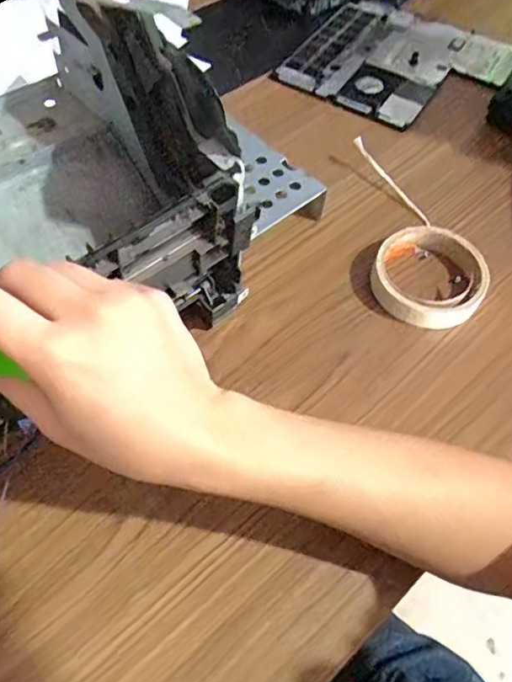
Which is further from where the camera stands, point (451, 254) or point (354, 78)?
point (354, 78)

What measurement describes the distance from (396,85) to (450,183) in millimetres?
142

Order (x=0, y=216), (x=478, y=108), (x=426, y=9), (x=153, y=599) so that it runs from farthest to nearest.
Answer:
(x=426, y=9)
(x=478, y=108)
(x=0, y=216)
(x=153, y=599)

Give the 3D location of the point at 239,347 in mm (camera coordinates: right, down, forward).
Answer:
(-13, 5, 422)

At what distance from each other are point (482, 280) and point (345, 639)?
0.277 meters

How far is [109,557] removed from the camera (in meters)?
0.328

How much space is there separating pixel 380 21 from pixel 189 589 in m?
0.652

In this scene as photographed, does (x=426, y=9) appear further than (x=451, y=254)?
Yes

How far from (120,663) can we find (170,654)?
28 millimetres

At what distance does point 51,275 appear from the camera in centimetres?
23.2

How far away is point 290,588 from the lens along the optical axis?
1.060 ft

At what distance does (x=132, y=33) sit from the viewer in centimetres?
31.4

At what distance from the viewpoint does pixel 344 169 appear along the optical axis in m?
0.538

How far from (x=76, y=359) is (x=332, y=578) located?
0.700 ft

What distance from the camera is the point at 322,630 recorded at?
31.6 centimetres

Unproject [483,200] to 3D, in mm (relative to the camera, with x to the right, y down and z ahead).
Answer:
(207, -127, 511)

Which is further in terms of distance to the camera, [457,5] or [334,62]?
[457,5]

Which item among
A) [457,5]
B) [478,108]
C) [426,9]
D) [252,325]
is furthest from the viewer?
[457,5]

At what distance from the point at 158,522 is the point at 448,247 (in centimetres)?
31.6

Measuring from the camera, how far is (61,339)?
0.208m

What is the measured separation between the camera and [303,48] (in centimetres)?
62.6

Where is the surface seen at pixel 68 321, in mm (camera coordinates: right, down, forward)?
(-73, -8, 214)

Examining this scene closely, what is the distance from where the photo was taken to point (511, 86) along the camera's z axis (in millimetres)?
606
